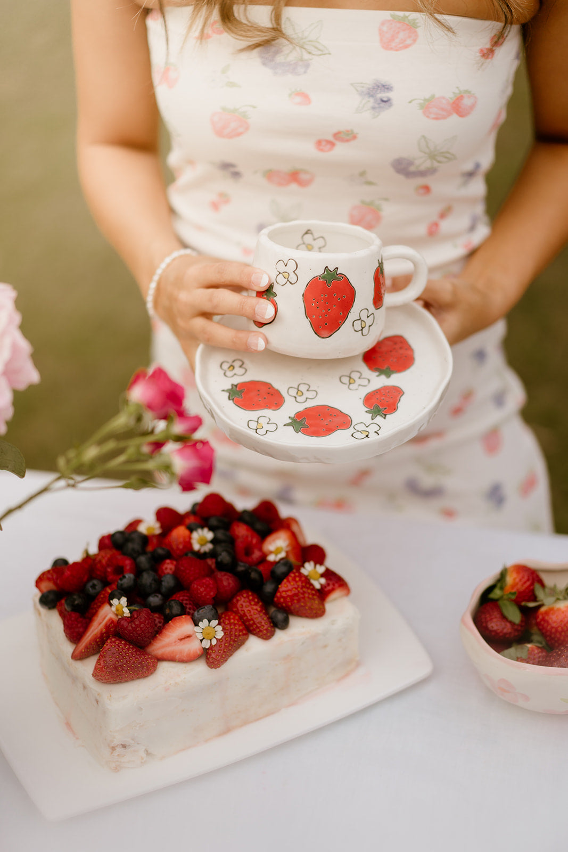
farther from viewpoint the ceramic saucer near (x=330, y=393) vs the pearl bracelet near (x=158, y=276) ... pearl bracelet
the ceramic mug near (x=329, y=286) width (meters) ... 0.102
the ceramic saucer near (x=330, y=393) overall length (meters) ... 0.149
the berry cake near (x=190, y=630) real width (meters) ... 0.148
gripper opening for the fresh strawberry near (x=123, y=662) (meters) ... 0.026
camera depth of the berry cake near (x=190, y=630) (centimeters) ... 67.8
